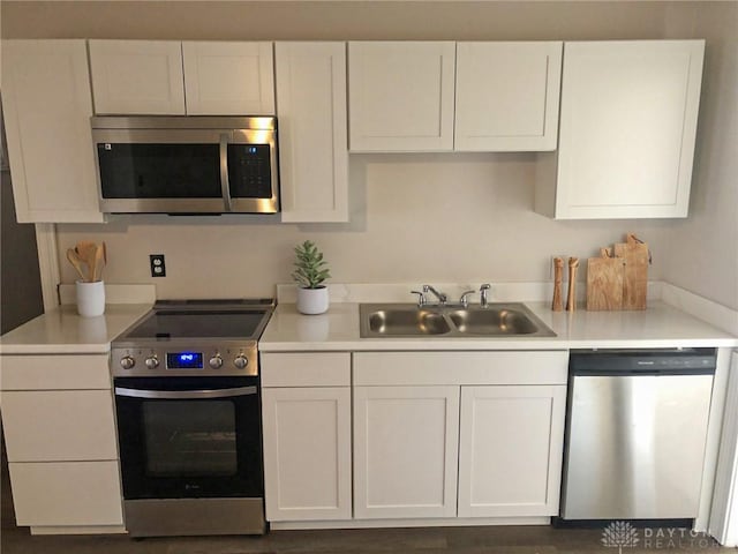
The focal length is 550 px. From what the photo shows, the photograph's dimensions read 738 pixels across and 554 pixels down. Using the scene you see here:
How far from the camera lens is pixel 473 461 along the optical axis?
233 cm

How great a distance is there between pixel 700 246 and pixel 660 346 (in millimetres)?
622

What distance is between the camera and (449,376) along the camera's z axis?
2.24 meters

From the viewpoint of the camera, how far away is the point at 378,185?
2.73 metres

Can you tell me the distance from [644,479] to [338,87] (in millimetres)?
2117

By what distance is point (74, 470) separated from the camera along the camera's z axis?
7.50 feet

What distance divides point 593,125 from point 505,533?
1833 millimetres

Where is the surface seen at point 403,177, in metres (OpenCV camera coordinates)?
(0.17, -0.50, 2.73)

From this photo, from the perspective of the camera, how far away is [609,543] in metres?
2.36

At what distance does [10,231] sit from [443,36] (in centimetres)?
302

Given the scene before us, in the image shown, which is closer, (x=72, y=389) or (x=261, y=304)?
(x=72, y=389)

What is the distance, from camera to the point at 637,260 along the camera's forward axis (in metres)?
2.71

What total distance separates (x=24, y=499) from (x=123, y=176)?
1431 millimetres

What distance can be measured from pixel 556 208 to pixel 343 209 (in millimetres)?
954

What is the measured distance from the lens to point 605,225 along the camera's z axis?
2.77 metres

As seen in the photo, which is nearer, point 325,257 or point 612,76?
point 612,76

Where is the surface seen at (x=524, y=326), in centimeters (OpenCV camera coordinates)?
(73, 23, 258)

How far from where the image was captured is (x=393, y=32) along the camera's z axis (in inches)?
102

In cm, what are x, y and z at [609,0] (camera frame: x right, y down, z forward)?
(113, -130, 257)

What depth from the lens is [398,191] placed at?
8.99 ft

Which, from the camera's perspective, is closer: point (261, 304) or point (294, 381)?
point (294, 381)
